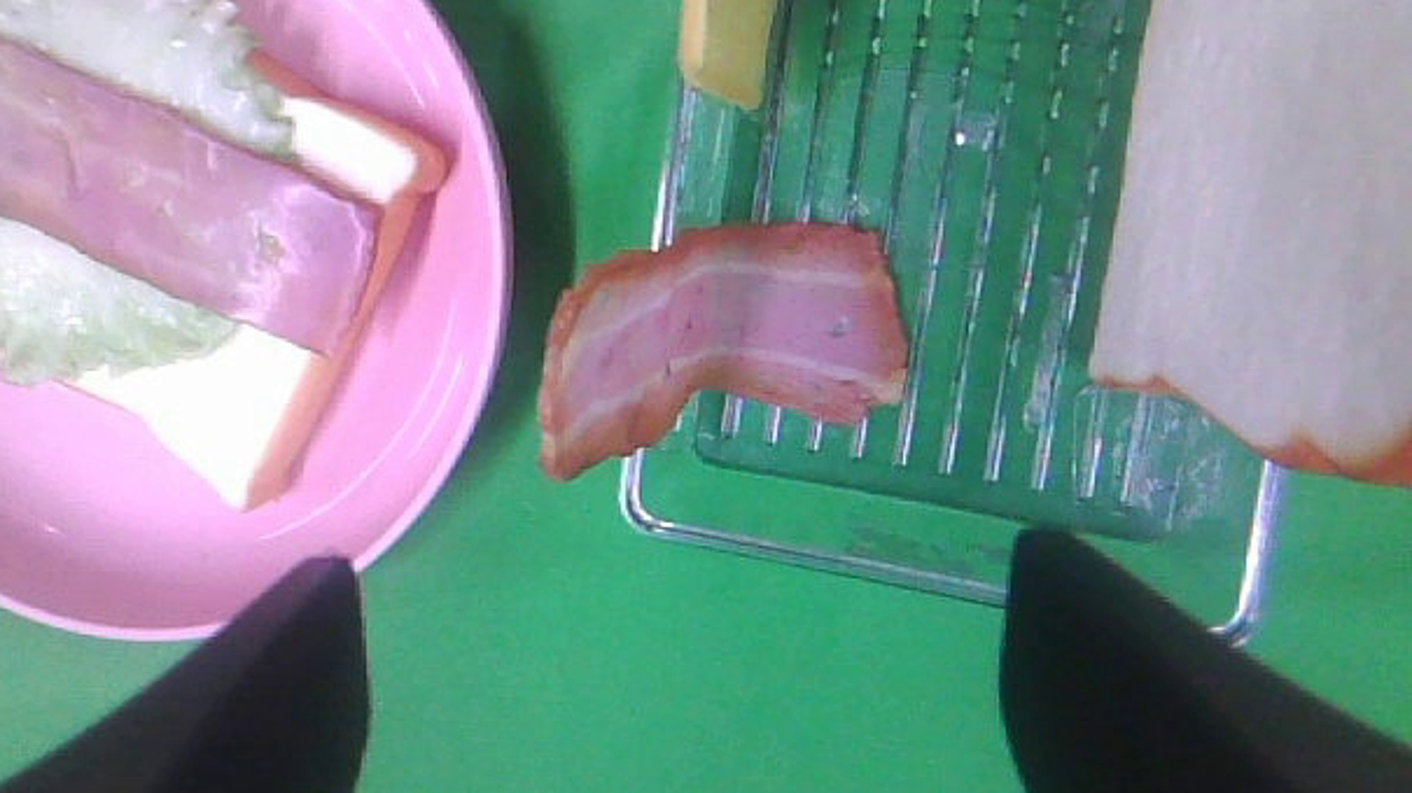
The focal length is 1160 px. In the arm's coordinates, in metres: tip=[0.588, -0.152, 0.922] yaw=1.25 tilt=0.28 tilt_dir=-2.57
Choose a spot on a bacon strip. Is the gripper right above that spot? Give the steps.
Bacon strip: pixel (776, 313)
Going straight down, the gripper lands at: (803, 323)
Error right in the picture ≈ -0.007 m
Error up in the picture ≈ 0.002 m
Picture right, in the arm's axes = (cos(yaw), sin(yaw)) = (cos(1.25), sin(1.25)) = (0.315, 0.949)
Picture up, in the arm's axes = (-sin(yaw), cos(yaw)) = (-0.949, 0.315)
Move = error right * picture right + error up * picture up = -0.007 * (0.315, 0.949) + 0.002 * (-0.949, 0.315) = (-0.004, -0.006) m
New position = tip + move = (0.588, -0.152) + (-0.004, -0.006) = (0.584, -0.158) m
Length of the move = sqrt((-0.004)^2 + (-0.006)^2) = 0.007 m
Lined up (within 0.02 m)? 0.007 < 0.02, so yes
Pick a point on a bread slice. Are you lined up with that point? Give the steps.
Bread slice: pixel (1259, 274)
Going straight down, the gripper lands at: (803, 323)
Error right in the picture ≈ 0.081 m
Error up in the picture ≈ 0.025 m
Picture right, in the arm's axes = (cos(yaw), sin(yaw)) = (cos(1.25), sin(1.25)) = (0.315, 0.949)
Picture up, in the arm's axes = (-sin(yaw), cos(yaw)) = (-0.949, 0.315)
Move = error right * picture right + error up * picture up = 0.081 * (0.315, 0.949) + 0.025 * (-0.949, 0.315) = (0.002, 0.085) m
New position = tip + move = (0.588, -0.152) + (0.002, 0.085) = (0.590, -0.067) m
Length of the move = sqrt(0.002^2 + 0.085^2) = 0.085 m
Lined up (within 0.02 m)? 0.085 >= 0.02, so no
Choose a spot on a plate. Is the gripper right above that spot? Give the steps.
Plate: pixel (54, 507)
Going straight down, the gripper lands at: (803, 323)
Error right in the picture ≈ -0.210 m
Error up in the picture ≈ -0.062 m
Picture right, in the arm's axes = (cos(yaw), sin(yaw)) = (cos(1.25), sin(1.25)) = (0.315, 0.949)
Picture up, in the arm's axes = (-sin(yaw), cos(yaw)) = (-0.949, 0.315)
Move = error right * picture right + error up * picture up = -0.210 * (0.315, 0.949) + (-0.062) * (-0.949, 0.315) = (-0.007, -0.219) m
New position = tip + move = (0.588, -0.152) + (-0.007, -0.219) = (0.581, -0.371) m
Length of the move = sqrt((-0.007)^2 + (-0.219)^2) = 0.219 m
Lined up (within 0.02 m)? 0.219 >= 0.02, so no
